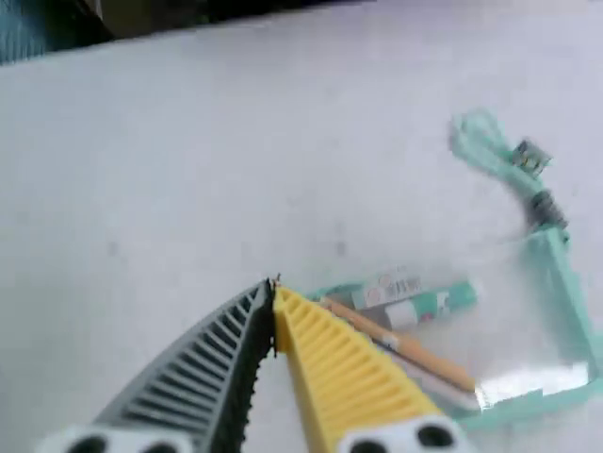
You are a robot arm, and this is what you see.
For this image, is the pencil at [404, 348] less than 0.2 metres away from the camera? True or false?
false
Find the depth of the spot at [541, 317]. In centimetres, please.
33 centimetres
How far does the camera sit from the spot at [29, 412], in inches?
13 inches
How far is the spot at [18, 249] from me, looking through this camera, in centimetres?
36 centimetres
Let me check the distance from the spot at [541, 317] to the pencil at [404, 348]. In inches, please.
4 inches
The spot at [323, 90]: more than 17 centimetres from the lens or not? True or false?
true
